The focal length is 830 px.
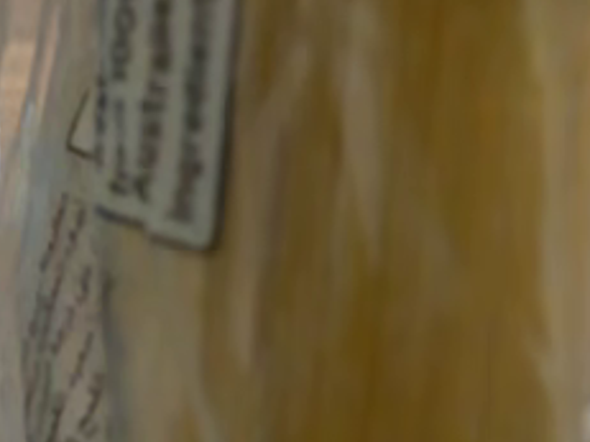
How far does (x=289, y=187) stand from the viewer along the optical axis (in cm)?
5.6

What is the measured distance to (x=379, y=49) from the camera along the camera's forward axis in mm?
55

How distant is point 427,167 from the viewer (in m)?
0.055

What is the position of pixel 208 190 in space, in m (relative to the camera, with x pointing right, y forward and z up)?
(-0.006, 0.058, 0.002)

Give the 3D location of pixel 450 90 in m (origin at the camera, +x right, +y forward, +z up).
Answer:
(0.010, 0.055, 0.009)

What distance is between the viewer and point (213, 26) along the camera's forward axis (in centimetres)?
5.7

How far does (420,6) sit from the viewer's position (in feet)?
0.178

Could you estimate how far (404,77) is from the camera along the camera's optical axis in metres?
0.055

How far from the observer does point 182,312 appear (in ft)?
0.196

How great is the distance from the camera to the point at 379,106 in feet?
0.181

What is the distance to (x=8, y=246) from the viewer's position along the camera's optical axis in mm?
357
